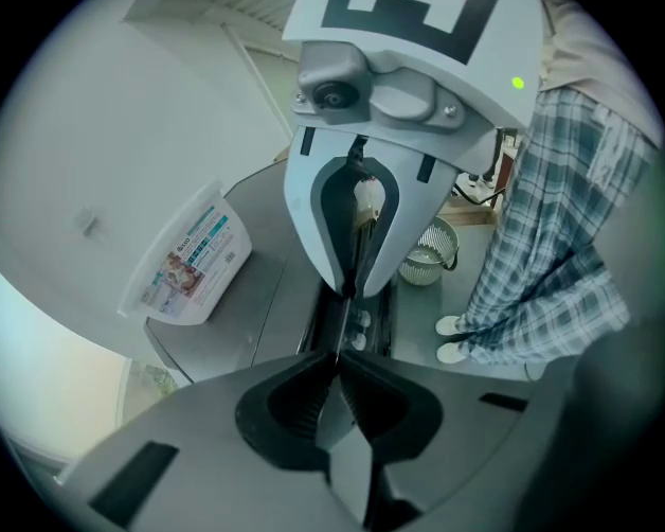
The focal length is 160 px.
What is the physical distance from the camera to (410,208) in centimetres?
10.0

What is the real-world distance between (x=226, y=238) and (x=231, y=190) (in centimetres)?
53.4

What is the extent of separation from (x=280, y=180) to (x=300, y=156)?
291 mm

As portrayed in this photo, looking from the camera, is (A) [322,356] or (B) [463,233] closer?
(A) [322,356]

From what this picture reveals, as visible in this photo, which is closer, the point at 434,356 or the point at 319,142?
the point at 319,142

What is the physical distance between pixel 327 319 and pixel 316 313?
1.1cm

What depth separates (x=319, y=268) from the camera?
0.13 meters

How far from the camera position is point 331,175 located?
10.6cm

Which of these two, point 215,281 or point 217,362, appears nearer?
point 217,362

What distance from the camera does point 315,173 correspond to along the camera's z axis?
0.10m

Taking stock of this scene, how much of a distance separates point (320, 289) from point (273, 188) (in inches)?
11.97

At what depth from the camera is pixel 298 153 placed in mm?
104

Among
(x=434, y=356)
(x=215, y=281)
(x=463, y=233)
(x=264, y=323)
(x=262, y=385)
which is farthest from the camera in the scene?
(x=463, y=233)

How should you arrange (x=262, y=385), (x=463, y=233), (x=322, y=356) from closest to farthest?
1. (x=262, y=385)
2. (x=322, y=356)
3. (x=463, y=233)

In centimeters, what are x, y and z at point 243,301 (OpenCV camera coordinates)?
(-9.9, 3.9, 15.9)

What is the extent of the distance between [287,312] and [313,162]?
12.1cm

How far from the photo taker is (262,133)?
3.788 feet

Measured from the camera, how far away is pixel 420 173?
88mm

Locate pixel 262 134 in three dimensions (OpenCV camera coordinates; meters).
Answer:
(-0.636, -1.217, 1.153)

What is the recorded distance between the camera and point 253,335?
0.13 m

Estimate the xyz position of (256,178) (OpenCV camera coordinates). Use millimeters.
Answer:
(-251, -294, 466)

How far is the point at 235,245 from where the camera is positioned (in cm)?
17.5

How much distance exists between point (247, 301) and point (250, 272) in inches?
1.56
